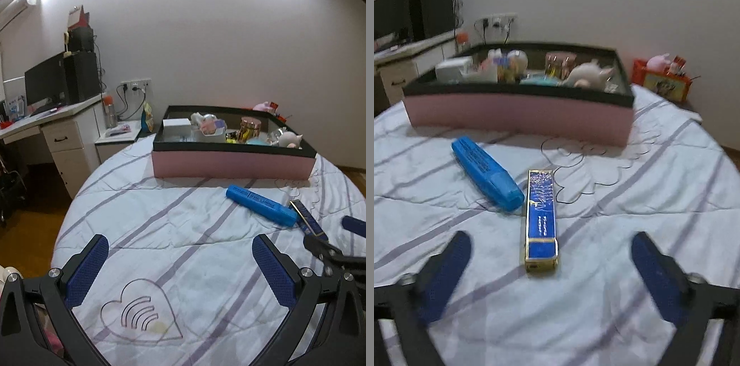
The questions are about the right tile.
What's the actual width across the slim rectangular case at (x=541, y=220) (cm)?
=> 2.0 cm
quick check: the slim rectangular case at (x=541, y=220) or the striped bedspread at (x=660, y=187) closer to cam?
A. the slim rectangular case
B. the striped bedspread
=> A
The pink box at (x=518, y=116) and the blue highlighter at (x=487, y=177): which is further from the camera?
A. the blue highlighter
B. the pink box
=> B
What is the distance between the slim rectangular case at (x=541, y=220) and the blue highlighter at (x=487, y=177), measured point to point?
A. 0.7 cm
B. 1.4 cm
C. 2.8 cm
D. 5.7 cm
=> D
